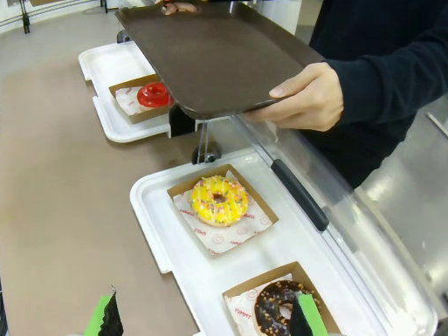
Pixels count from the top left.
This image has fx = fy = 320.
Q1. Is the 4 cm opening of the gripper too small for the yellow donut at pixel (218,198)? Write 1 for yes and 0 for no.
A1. 1

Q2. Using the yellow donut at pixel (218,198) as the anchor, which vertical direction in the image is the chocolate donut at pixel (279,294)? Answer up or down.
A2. down

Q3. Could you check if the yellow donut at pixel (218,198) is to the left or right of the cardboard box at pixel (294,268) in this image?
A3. left

